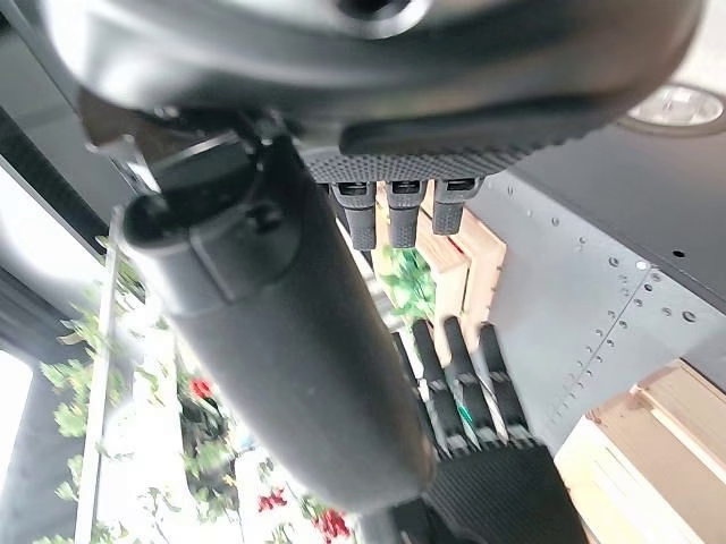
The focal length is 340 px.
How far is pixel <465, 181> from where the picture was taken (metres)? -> 0.126 m.
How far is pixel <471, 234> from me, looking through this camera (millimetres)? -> 626 mm.
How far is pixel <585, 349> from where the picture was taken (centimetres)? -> 48.7 cm.
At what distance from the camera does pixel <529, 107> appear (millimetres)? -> 51 mm.
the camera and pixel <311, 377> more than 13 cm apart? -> No.
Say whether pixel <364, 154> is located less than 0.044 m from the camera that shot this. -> No.
